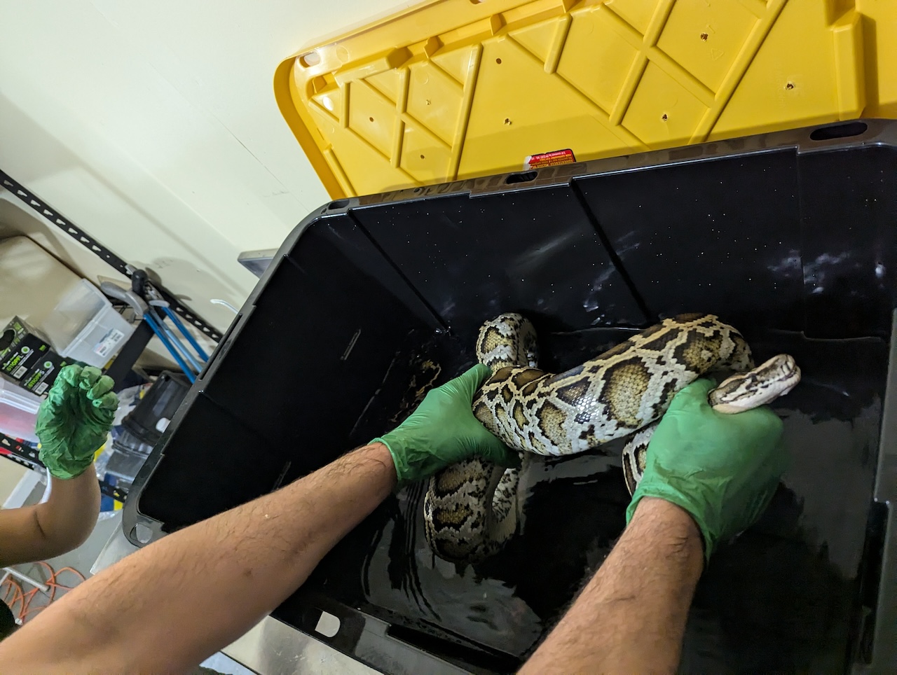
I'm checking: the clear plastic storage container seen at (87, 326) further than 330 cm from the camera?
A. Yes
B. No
B.
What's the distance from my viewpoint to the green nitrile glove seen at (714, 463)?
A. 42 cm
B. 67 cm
B.
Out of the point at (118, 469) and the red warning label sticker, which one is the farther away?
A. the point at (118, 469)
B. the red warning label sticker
A.
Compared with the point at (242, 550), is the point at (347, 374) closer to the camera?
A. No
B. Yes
A.
